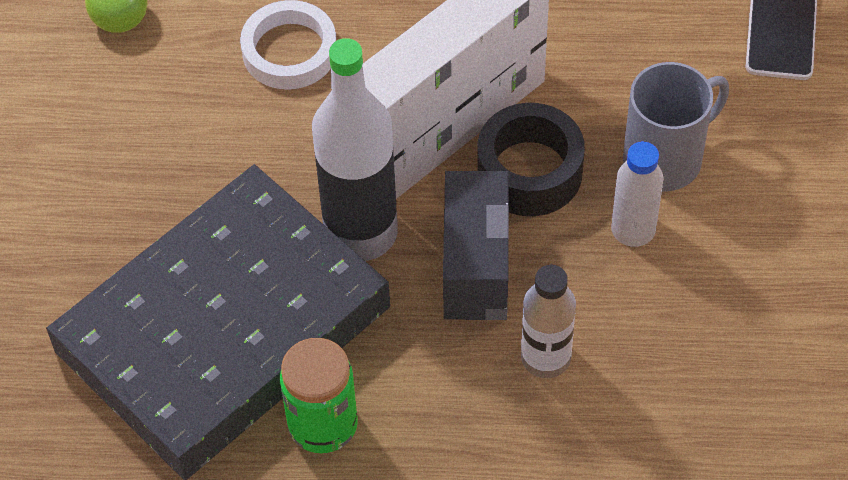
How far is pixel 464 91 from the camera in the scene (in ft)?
6.640

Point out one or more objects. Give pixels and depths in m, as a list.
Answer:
- bottle [637, 196]: 1.956 m

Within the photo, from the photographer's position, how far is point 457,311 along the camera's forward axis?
1978mm

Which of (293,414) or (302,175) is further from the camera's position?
(302,175)

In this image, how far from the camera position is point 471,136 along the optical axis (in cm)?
210.4

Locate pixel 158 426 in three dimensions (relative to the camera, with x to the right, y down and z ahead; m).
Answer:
(-0.250, 0.176, 1.879)

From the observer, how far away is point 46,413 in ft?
6.385

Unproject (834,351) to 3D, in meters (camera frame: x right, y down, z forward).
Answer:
(0.405, 0.110, 1.966)

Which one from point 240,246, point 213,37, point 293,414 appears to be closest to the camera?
point 293,414

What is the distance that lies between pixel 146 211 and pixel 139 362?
0.698 feet

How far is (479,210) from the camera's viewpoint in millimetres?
1967

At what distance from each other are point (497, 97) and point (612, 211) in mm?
171

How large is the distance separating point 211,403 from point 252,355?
63 mm

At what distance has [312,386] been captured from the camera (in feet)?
5.980

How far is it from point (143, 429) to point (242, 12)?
535 mm

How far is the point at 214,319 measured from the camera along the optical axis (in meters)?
1.939

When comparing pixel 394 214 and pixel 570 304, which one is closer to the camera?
pixel 570 304

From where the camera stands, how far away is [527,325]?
1890mm
